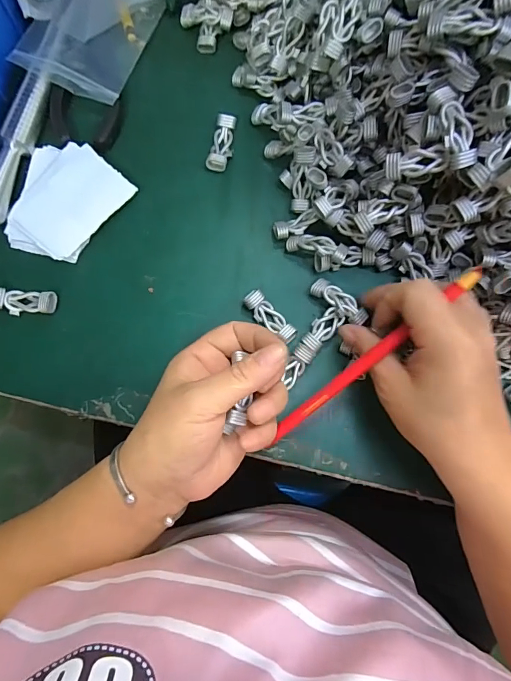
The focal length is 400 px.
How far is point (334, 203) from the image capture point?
0.951ft

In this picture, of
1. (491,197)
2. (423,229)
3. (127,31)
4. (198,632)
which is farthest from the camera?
(127,31)

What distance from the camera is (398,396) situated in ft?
0.79

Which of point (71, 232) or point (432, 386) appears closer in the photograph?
point (432, 386)

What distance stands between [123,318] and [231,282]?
0.275ft

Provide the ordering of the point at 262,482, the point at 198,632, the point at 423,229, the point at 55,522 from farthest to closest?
1. the point at 262,482
2. the point at 423,229
3. the point at 55,522
4. the point at 198,632

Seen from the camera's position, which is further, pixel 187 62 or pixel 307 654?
pixel 187 62

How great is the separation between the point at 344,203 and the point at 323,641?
26.7 cm

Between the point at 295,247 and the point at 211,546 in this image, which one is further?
the point at 295,247

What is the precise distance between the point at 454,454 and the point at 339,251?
15.3 cm

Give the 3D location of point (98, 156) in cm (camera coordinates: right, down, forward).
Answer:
(-11.9, -13.8, 30.5)

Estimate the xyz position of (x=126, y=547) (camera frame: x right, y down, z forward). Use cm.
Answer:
(-7.5, 12.1, 22.7)

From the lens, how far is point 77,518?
0.22 m

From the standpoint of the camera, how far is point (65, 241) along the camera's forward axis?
291mm

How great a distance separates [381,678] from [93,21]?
0.47 m

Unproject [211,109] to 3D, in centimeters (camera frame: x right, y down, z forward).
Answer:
(-3.5, -18.3, 32.7)

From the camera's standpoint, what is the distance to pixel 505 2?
0.736 ft

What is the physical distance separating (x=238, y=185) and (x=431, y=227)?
0.476 feet

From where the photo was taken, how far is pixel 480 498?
0.23 meters

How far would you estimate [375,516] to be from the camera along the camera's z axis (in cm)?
52.7

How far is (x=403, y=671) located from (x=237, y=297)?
23.8 cm

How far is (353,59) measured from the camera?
0.955 ft

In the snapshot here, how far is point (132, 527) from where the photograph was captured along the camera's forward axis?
22.4 centimetres
